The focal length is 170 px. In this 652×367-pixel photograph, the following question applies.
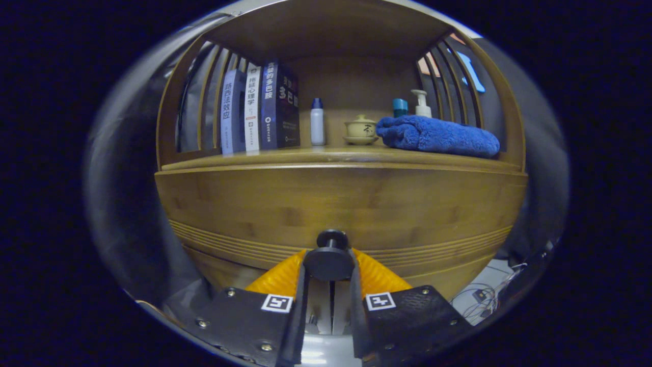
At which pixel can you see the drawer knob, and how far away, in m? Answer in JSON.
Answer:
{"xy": [330, 258], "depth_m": 0.108}

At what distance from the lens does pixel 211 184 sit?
0.14 meters

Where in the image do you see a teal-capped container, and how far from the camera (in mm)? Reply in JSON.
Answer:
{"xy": [400, 107], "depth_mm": 336}

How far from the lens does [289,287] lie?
84mm

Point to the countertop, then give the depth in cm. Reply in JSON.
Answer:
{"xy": [284, 155], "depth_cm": 13.5}

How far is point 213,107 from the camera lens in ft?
0.85

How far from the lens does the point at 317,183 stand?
130 millimetres

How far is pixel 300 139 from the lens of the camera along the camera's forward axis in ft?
1.54

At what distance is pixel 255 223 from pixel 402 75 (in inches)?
23.20

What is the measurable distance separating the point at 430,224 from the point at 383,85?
483 millimetres

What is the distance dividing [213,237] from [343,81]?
539 mm

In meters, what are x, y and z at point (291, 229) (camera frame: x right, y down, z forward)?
(-0.035, 0.041, 0.144)

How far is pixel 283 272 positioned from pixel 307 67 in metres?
0.60

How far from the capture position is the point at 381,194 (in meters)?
0.13

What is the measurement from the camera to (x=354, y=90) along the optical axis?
41.0 centimetres

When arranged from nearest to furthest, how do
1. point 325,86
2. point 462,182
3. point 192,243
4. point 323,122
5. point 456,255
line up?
1. point 462,182
2. point 456,255
3. point 192,243
4. point 323,122
5. point 325,86

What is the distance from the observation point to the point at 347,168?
125mm

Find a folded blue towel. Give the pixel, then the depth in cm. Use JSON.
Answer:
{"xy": [438, 134], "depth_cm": 15.2}

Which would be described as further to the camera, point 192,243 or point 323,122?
point 323,122

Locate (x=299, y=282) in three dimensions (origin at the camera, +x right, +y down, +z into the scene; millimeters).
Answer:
(-19, 67, 89)

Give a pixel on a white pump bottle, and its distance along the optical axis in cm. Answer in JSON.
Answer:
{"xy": [421, 104], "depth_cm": 33.0}

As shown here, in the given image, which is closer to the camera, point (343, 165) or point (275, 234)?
point (343, 165)

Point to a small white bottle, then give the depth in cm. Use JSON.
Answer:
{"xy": [317, 122], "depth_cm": 36.1}
